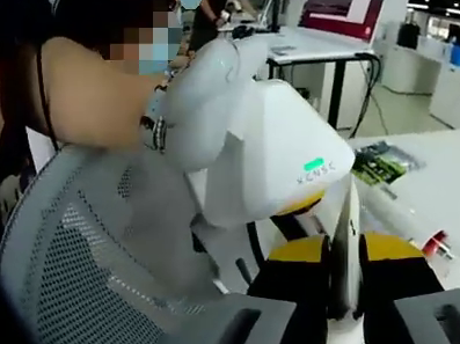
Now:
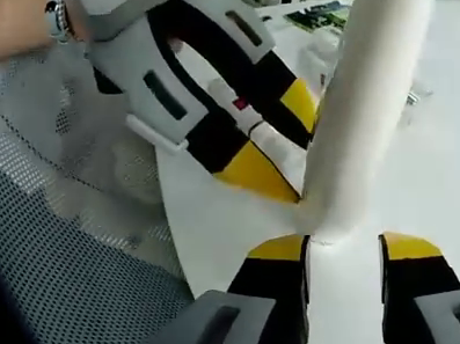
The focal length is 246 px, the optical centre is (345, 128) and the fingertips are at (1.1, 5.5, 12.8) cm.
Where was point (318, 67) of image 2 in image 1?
[372, 225]
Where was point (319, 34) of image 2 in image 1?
[375, 191]
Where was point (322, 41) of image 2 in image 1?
[377, 199]
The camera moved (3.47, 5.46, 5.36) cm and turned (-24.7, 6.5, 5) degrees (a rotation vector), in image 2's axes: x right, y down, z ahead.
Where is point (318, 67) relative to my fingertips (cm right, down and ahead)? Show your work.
Same point in image 1: (372, 225)
Lens distortion: too large to triangulate
Depth ≈ 26.3 cm
Right of the camera ≈ -3.0 cm
Down from the camera ≈ -6.7 cm
From the fingertips = (right, down, depth) − fingertips = (-3.0, -6.7, 26.3) − (1.1, 5.5, 12.8) = (-4.1, -12.2, 13.5) cm
Between the fingers? no
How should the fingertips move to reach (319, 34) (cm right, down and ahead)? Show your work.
Same point in image 1: (375, 191)
Lens distortion: too large to triangulate
Depth ≈ 28.5 cm
Right of the camera ≈ -3.2 cm
Down from the camera ≈ -11.6 cm
From the fingertips = (right, down, depth) − fingertips = (-3.2, -11.6, 28.5) − (1.1, 5.5, 12.8) = (-4.3, -17.1, 15.7) cm
Between the fingers? no
